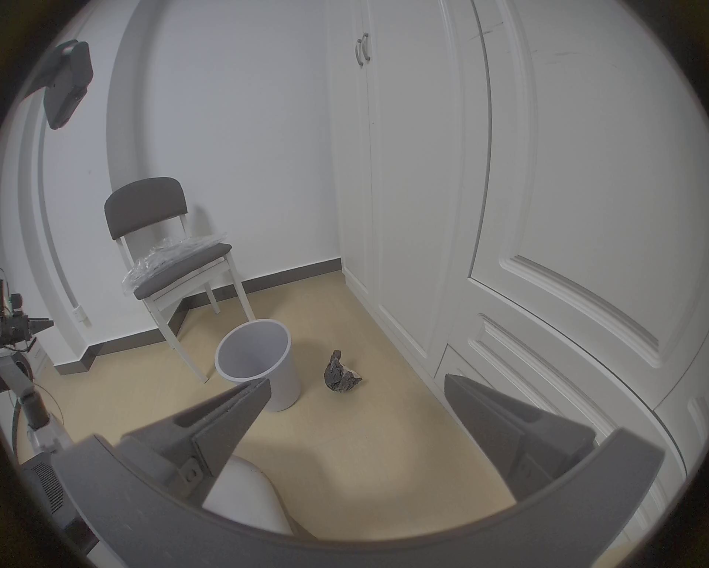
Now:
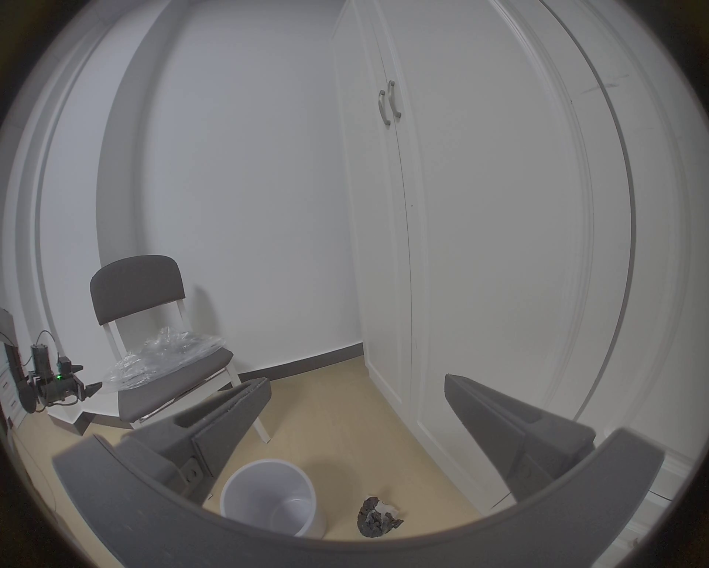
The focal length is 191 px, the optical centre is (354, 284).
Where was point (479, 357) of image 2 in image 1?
[411, 224]
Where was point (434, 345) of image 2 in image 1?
[386, 227]
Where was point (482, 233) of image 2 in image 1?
[410, 135]
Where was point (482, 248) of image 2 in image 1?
[410, 145]
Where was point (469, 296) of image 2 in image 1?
[404, 180]
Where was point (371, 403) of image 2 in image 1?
[345, 302]
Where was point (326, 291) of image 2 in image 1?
[311, 208]
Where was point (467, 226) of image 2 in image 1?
[402, 132]
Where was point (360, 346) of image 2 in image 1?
[339, 261]
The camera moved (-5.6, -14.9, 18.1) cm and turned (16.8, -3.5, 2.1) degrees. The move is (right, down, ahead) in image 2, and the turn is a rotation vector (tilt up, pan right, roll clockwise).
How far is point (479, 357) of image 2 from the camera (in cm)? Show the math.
Match in image 1: (411, 224)
Lens distortion: too large to triangulate
Depth ≈ 29.5 cm
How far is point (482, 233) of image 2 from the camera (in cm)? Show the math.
Match in image 1: (410, 135)
Lens distortion: too large to triangulate
Depth ≈ 25.6 cm
